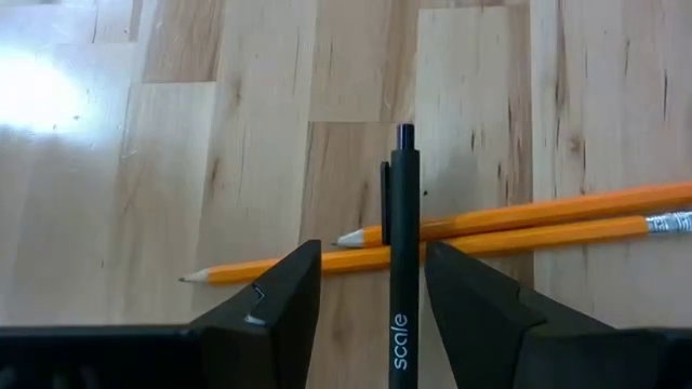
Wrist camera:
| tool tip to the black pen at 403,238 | 11 millimeters |
